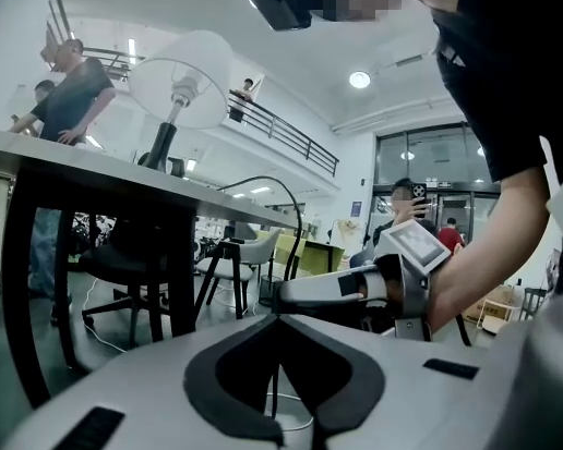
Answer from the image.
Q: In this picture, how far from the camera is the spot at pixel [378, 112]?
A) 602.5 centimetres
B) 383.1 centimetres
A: B
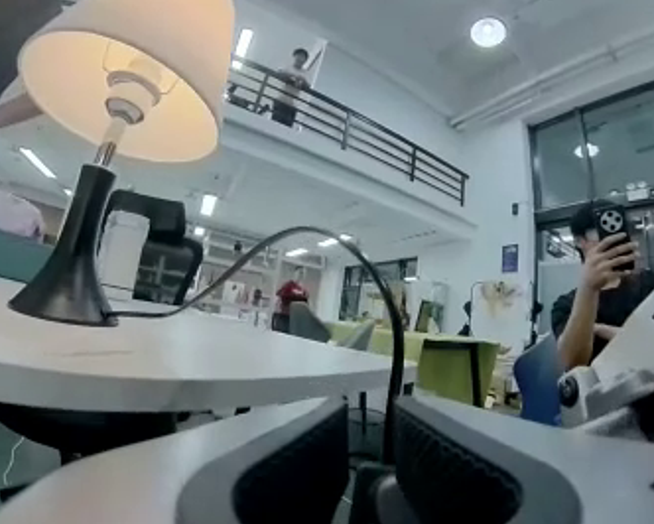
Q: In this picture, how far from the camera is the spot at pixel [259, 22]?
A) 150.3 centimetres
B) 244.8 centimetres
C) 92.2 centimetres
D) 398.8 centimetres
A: D
